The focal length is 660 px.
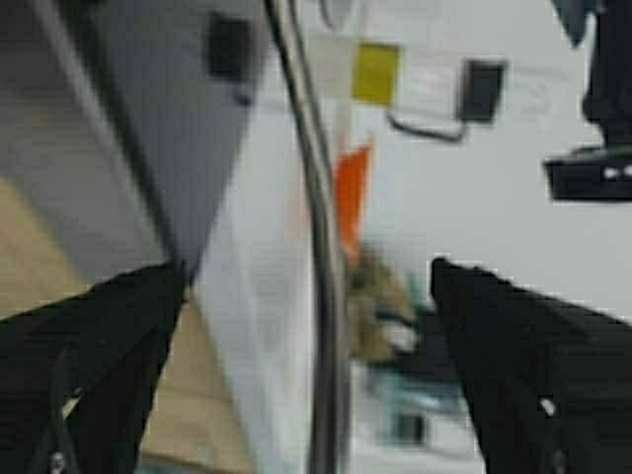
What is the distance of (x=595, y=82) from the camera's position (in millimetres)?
379

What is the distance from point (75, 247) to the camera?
11.53 inches

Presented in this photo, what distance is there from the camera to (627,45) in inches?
14.33

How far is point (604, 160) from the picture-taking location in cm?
37.1

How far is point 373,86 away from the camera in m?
0.866

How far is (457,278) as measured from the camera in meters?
0.116

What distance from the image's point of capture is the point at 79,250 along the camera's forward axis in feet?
0.967

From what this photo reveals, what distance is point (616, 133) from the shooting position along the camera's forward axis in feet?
1.223

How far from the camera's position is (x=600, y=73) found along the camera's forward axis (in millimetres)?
377
